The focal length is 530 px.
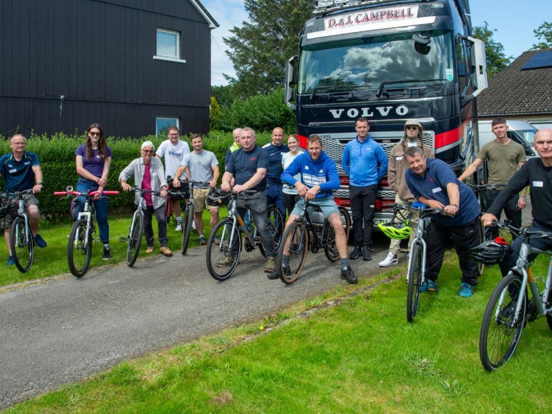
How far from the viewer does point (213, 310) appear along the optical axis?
5578mm

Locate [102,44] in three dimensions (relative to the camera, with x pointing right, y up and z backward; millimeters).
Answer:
(-5703, 5346, -17330)

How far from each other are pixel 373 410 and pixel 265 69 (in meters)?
40.0

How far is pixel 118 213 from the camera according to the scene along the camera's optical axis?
1242 cm

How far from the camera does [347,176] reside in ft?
26.6

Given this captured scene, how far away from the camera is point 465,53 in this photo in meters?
8.06

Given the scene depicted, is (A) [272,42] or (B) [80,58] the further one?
(A) [272,42]

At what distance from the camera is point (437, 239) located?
561 cm

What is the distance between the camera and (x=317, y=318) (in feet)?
16.8

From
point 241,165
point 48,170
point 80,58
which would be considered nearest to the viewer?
point 241,165

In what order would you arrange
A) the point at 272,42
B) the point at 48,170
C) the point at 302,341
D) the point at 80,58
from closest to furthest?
the point at 302,341 < the point at 48,170 < the point at 80,58 < the point at 272,42

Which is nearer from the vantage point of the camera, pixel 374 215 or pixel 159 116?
pixel 374 215

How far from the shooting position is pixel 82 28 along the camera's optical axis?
16.9 meters

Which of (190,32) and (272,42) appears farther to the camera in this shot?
(272,42)

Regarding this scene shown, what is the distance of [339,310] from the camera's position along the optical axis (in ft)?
17.4

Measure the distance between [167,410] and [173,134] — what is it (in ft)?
21.4

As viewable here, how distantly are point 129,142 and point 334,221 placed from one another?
7.63 meters

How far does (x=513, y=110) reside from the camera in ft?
86.0

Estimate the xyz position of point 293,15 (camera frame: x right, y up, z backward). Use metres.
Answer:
(1.34, 14.65, -40.14)

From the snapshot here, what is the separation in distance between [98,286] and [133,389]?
10.1ft

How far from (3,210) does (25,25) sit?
10722 millimetres

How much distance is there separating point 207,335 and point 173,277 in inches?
88.0

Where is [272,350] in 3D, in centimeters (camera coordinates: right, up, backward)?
(-3, -119, -434)
